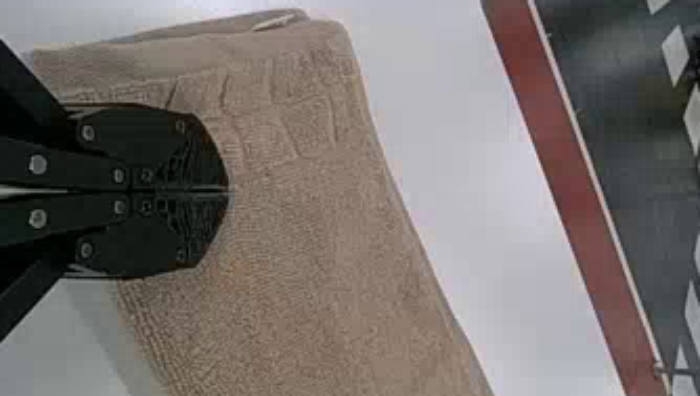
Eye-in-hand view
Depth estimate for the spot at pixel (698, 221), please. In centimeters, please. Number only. 486.5
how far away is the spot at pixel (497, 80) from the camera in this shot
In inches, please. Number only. 16.5
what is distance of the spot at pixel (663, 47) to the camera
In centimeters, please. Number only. 533.5
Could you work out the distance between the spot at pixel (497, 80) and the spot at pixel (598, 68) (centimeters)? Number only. 355.6
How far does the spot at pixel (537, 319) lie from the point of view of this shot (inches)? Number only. 15.4
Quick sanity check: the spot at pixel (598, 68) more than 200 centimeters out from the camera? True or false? True.
